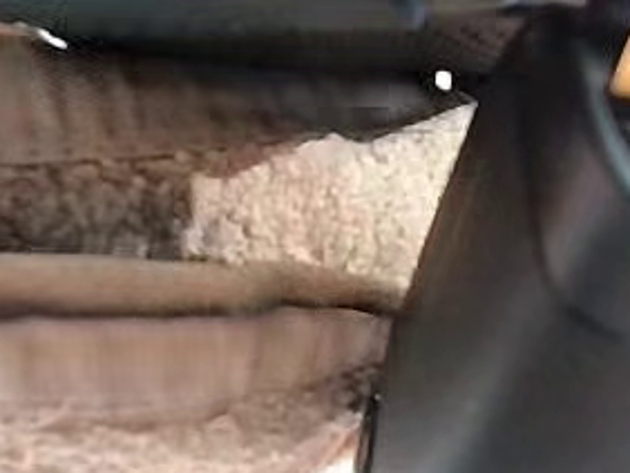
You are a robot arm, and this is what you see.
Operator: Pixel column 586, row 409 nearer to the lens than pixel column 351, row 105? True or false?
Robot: True
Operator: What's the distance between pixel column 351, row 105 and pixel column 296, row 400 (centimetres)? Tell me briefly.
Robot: About 4.3cm apart.
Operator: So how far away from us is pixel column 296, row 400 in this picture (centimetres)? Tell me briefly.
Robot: Approximately 9.3cm.
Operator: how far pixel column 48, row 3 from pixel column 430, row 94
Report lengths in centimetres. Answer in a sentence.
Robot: I'd say 5.8cm.
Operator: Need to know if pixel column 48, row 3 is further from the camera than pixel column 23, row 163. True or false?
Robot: False
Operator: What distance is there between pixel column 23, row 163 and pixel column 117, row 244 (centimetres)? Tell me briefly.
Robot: approx 1.6cm
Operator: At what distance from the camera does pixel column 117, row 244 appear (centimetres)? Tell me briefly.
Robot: Roughly 9.2cm from the viewpoint.
